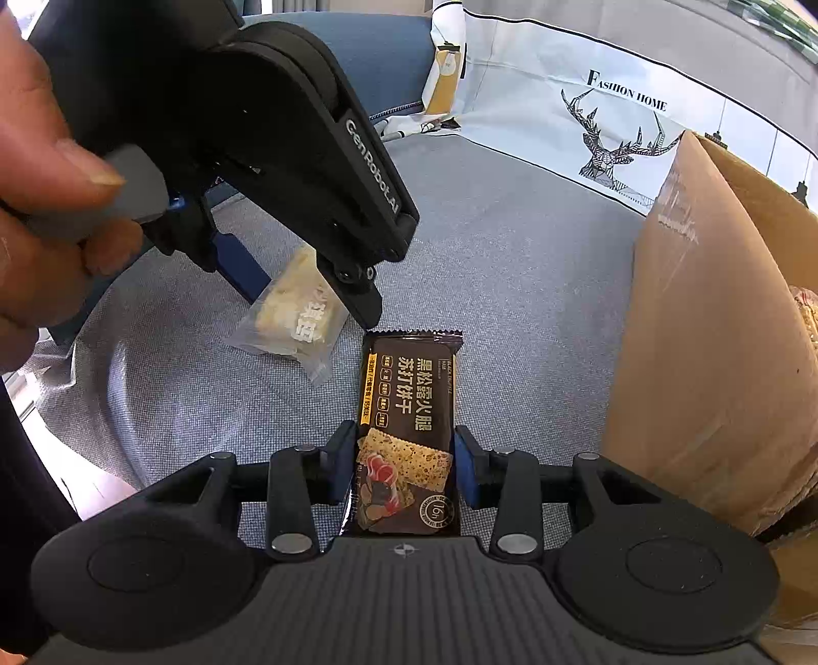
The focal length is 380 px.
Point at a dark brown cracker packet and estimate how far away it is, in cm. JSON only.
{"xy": [407, 370], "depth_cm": 14.4}
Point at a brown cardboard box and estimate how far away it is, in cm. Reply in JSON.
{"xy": [714, 407], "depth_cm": 8.5}
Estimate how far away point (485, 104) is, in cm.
49.6
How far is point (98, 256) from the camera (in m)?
0.070
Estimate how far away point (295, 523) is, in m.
0.063
